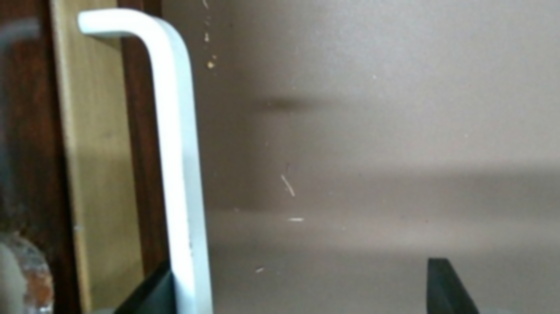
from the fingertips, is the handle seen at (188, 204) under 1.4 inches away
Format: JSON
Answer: {"result": false}
